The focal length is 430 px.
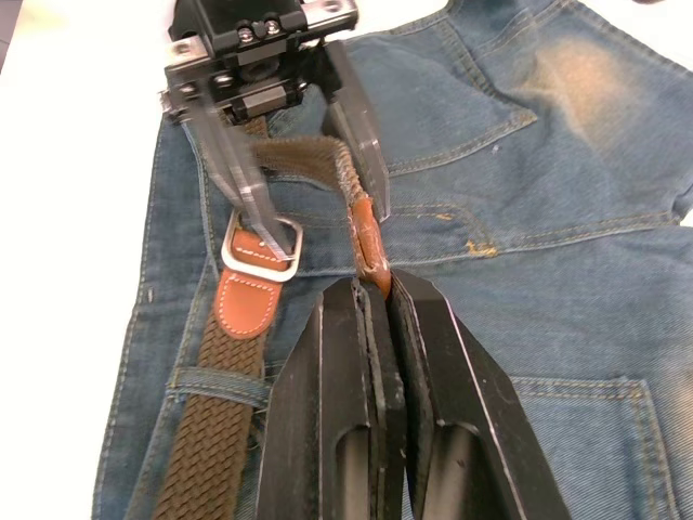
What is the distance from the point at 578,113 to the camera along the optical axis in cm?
33.6

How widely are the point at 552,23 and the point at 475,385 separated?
1.466 feet

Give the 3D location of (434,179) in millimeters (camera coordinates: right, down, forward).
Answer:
(62, -54, 295)

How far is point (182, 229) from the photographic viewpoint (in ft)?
0.87

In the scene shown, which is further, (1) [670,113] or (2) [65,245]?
(1) [670,113]

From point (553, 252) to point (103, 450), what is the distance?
28.0 cm

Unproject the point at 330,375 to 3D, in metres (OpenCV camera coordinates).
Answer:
(-0.002, 0.017, 0.061)

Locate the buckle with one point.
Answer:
(261, 245)

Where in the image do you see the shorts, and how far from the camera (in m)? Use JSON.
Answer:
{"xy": [540, 249], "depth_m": 0.271}

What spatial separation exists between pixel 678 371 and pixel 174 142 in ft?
1.13

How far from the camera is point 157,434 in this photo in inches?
8.13

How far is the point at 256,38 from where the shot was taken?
0.16 metres

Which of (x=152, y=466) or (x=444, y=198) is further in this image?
(x=444, y=198)

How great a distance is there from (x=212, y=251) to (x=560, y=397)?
0.702 feet

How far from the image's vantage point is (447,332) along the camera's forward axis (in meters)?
0.07

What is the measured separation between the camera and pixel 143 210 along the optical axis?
11.24 inches

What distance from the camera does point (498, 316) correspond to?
25.1 centimetres

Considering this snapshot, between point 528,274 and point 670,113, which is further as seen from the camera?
point 670,113

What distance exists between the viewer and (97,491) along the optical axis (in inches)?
7.90
